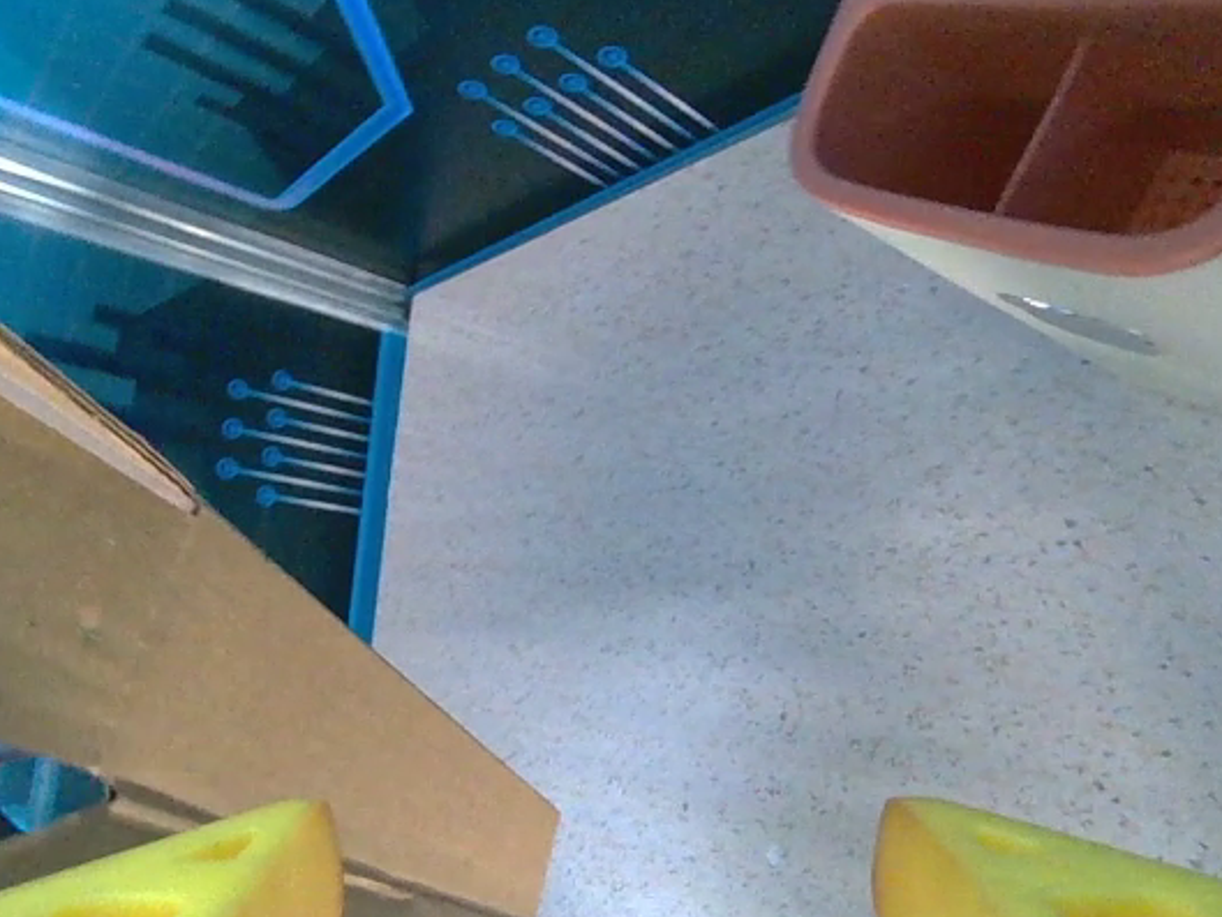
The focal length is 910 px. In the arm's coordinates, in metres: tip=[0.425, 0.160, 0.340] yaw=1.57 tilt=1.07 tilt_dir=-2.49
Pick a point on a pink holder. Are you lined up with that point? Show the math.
Pink holder: at (1075, 107)
Where the gripper would land, going straight down: right of the image
Gap right in the image: about 0.018 m (as if seen from straight overhead; perspective puts the point's pixel left of the landing spot)
Gap up in the image: about 0.164 m
Image right, in the arm's axes = (cos(yaw), sin(yaw)) = (cos(1.57), sin(1.57)) = (0.001, 1.000)
Image up, in the arm's axes = (-sin(yaw), cos(yaw)) = (-1.000, 0.001)
Move = gap right * image right + gap up * image up = 0.018 * (0.001, 1.000) + 0.164 * (-1.000, 0.001) = (-0.164, 0.018) m
Target = tip + move = (0.425, 0.160) + (-0.164, 0.018) = (0.261, 0.178) m
Length of the move = sqrt((-0.164)^2 + 0.018^2) = 0.165 m
Lined up (within 0.02 m)? 0.165 >= 0.02, so no
